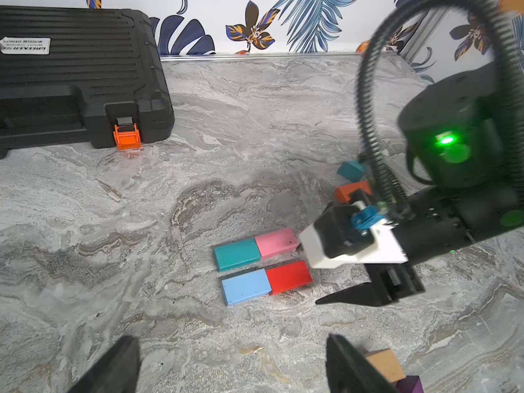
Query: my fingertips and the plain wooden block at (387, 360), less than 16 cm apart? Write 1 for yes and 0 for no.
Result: 0
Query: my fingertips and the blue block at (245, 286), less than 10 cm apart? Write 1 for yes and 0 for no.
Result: 0
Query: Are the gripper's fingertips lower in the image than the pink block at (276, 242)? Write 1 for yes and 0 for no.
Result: 1
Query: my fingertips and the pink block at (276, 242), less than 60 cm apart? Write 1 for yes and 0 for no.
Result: 1
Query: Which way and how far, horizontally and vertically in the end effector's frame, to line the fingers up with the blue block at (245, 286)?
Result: right by 1.5 cm, down by 14.8 cm
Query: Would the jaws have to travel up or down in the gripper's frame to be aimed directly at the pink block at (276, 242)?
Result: down
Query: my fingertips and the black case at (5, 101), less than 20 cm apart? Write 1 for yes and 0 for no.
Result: 0
